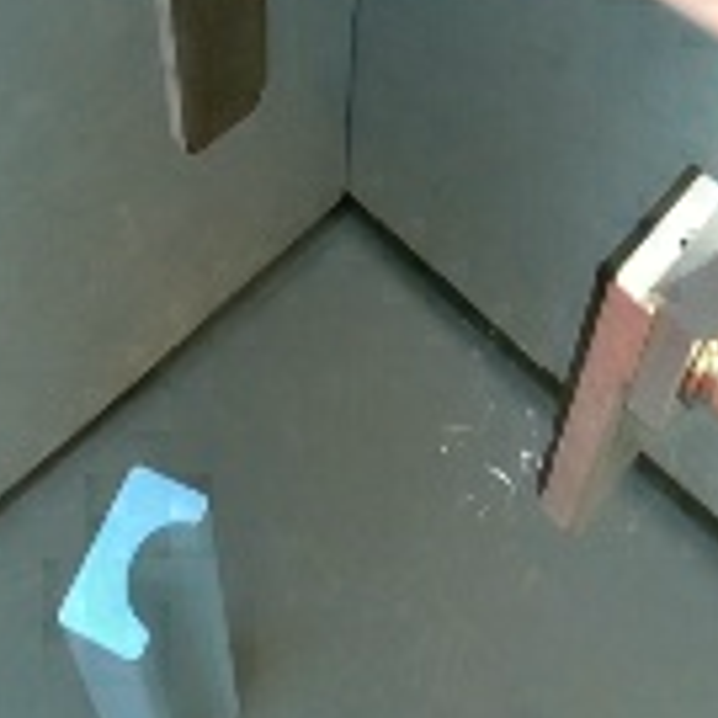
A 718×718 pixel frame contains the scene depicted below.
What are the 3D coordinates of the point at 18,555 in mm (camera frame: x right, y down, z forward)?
(-134, 58, 318)

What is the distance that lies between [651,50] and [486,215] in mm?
83

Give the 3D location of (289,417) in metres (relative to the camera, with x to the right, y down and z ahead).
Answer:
(-0.030, 0.019, 0.355)

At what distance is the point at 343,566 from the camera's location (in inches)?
12.60

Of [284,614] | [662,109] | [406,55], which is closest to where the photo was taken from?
[284,614]

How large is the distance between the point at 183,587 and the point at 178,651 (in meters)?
0.03

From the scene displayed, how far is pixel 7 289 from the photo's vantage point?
1.062ft

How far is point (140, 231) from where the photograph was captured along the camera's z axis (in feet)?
1.16

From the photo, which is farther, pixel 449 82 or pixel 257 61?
pixel 449 82

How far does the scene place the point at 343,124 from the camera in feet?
1.35

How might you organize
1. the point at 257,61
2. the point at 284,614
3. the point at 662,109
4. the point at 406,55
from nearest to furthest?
the point at 257,61, the point at 284,614, the point at 662,109, the point at 406,55

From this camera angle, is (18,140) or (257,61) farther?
(18,140)

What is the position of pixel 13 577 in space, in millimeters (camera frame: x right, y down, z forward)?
(-134, 63, 313)

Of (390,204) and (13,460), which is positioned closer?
(13,460)

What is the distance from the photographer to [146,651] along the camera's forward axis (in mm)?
194

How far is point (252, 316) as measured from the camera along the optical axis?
38.4cm

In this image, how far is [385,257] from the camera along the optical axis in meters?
0.41

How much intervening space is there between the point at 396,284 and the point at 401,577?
0.12 m

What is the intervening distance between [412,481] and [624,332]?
0.751ft

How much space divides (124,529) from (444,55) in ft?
0.82

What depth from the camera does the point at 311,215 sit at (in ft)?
1.32

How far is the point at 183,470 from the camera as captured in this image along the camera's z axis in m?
0.34

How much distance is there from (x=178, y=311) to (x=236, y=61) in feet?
0.77
